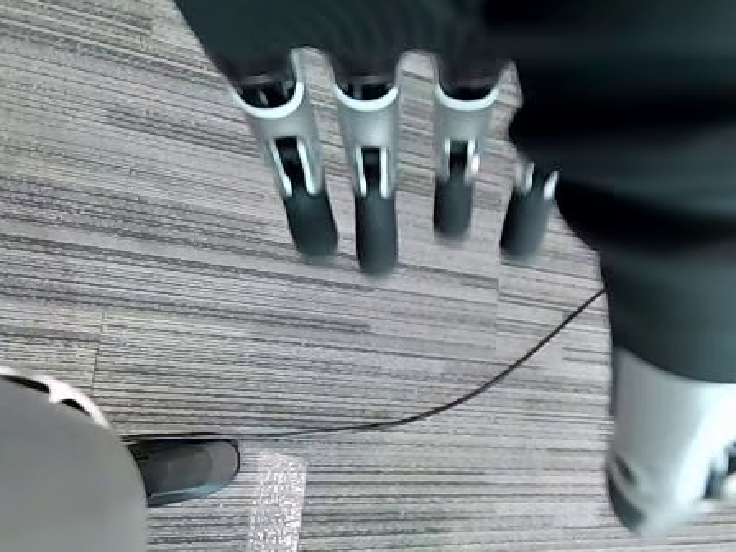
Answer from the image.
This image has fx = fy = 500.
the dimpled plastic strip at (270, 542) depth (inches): 22.2
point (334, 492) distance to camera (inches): 23.4
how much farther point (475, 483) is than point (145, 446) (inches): 3.8
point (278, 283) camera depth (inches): 24.7
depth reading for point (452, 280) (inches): 27.3
